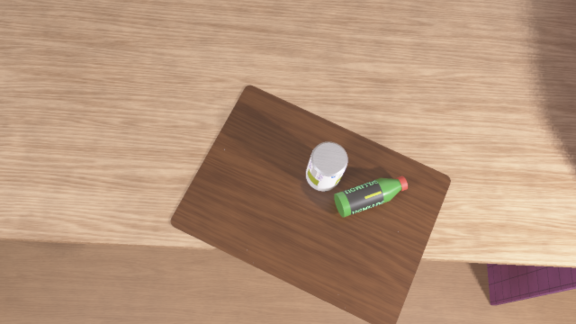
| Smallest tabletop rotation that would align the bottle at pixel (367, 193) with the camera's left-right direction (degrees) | 21 |
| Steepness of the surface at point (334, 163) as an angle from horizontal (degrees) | 0 |
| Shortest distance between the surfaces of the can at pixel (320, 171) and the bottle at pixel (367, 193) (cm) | 1.7 |
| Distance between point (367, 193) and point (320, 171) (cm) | 12.1 |
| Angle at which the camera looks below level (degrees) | 70 |
